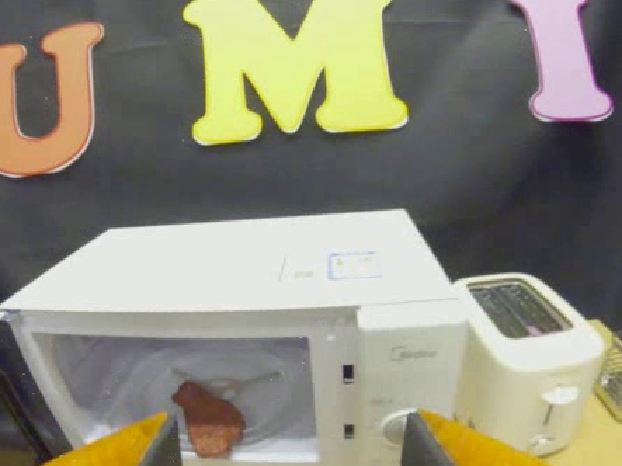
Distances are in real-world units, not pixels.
Q: If I drew a straight line from point (204, 386) to point (357, 437), how long would it be? Tell me briefly.
A: Roughly 9 in.
Q: If I drew a straight line from point (34, 183) to point (73, 25), how long would it be? Tell me briefly.
A: Roughly 13 in.
Q: If I drew a straight line from point (45, 84) to point (181, 177), how long would it be? Tell me briefly.
A: Roughly 12 in.
